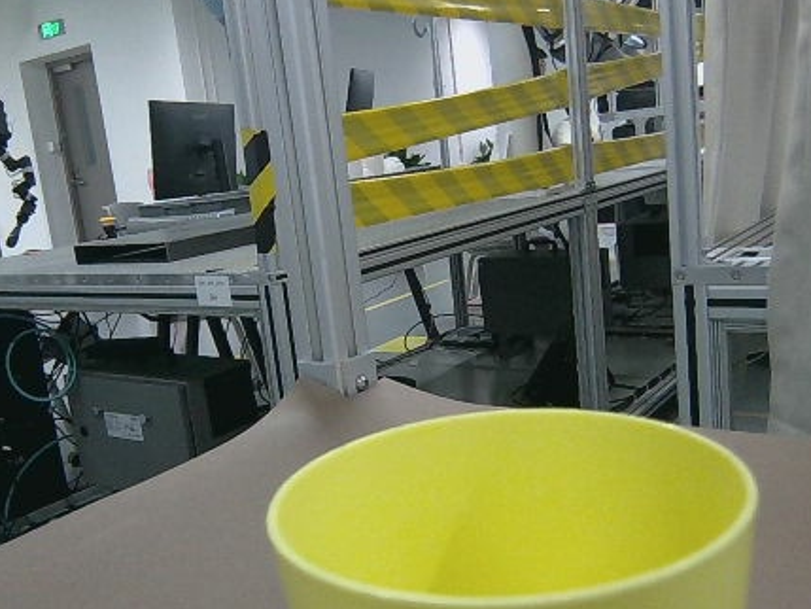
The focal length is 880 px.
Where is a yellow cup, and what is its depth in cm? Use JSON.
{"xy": [518, 581], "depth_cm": 17.9}
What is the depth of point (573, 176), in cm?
219.0
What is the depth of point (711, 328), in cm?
96.4
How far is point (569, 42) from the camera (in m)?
2.091
